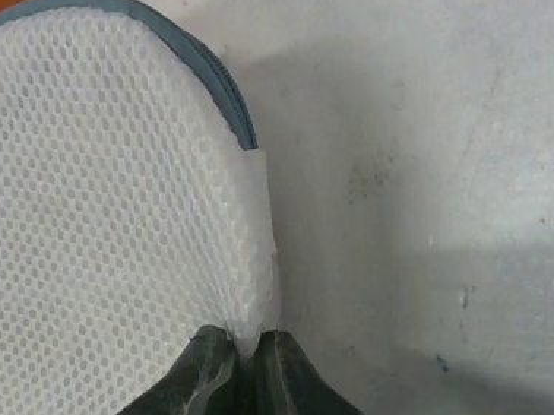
Is it the case that the point at (x=515, y=73) is closer to the camera than the point at (x=75, y=104)?
Options: No | Yes

Yes

Need to know the nearer one: the point at (x=437, y=183) or the point at (x=281, y=363).
Options: the point at (x=437, y=183) | the point at (x=281, y=363)

the point at (x=281, y=363)

Estimate the camera's range to the point at (x=203, y=295).
Options: 8.5 cm | 16.0 cm | 30.1 cm

16.0 cm

